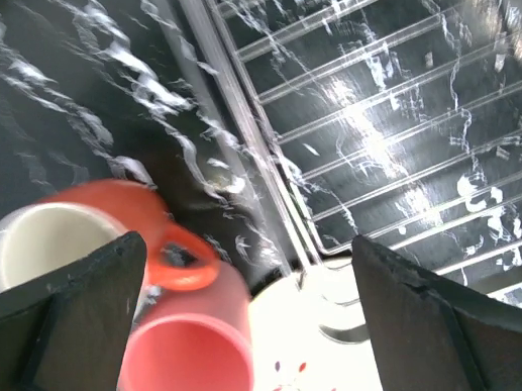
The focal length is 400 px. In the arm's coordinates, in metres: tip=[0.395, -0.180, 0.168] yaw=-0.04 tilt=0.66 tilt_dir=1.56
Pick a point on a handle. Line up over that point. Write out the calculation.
Handle: at (174, 278)
Spot straight below the gripper: (256, 173)
Error right in the picture ≈ -0.044 m
Error up in the picture ≈ -0.045 m
Picture right, in the arm's axes = (cos(yaw), sin(yaw)) = (cos(-0.04), sin(-0.04)) = (0.999, -0.040)
Picture up, in the arm's axes = (-sin(yaw), cos(yaw)) = (0.040, 0.999)
Move = error right × picture right + error up × picture up = -0.044 × (0.999, -0.040) + (-0.045) × (0.040, 0.999) = (-0.046, -0.043) m
Goal = tip + move = (0.395, -0.180) + (-0.046, -0.043) = (0.349, -0.223) m
Distance to move = √((-0.046)² + (-0.043)²) = 0.063 m
Lined up before moving (within 0.02 m)? 0.063 ≥ 0.02, so no
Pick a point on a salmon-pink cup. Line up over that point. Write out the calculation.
Salmon-pink cup: at (187, 369)
Spot straight below the gripper: (256, 173)
Error right in the picture ≈ -0.044 m
Error up in the picture ≈ -0.124 m
Picture right, in the arm's axes = (cos(yaw), sin(yaw)) = (cos(-0.04), sin(-0.04)) = (0.999, -0.040)
Picture up, in the arm's axes = (-sin(yaw), cos(yaw)) = (0.040, 0.999)
Move = error right × picture right + error up × picture up = -0.044 × (0.999, -0.040) + (-0.124) × (0.040, 0.999) = (-0.049, -0.122) m
Goal = tip + move = (0.395, -0.180) + (-0.049, -0.122) = (0.346, -0.302) m
Distance to move = √((-0.049)² + (-0.122)²) = 0.131 m
Lined up before moving (within 0.02 m)? 0.131 ≥ 0.02, so no
